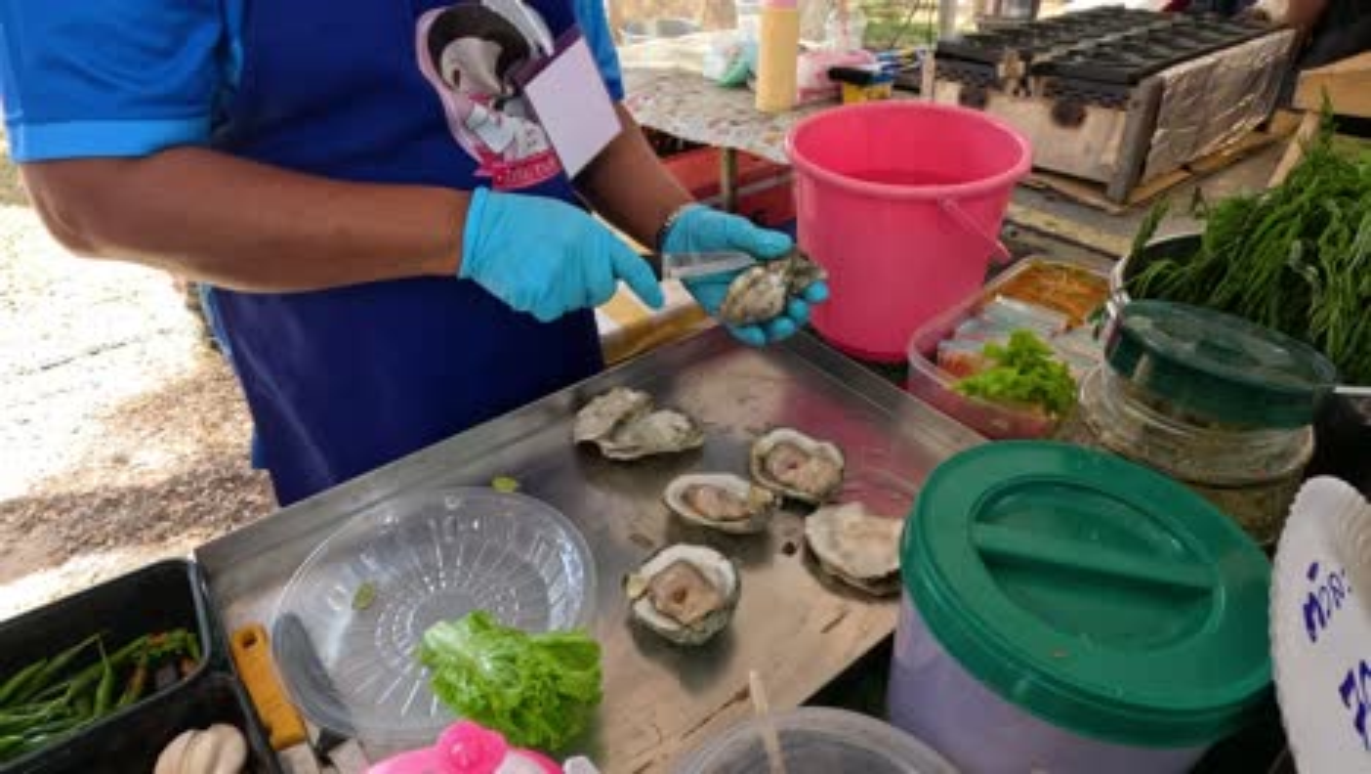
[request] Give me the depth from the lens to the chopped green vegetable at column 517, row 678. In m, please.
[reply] roughly 0.586 m
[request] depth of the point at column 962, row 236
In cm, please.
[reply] roughly 92.3 cm
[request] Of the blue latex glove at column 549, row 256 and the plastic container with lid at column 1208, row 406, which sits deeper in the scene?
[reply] the blue latex glove
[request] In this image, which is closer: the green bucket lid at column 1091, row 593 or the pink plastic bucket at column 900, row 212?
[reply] the green bucket lid
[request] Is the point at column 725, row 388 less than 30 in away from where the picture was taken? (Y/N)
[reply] N
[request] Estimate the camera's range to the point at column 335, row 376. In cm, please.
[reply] roughly 96.5 cm
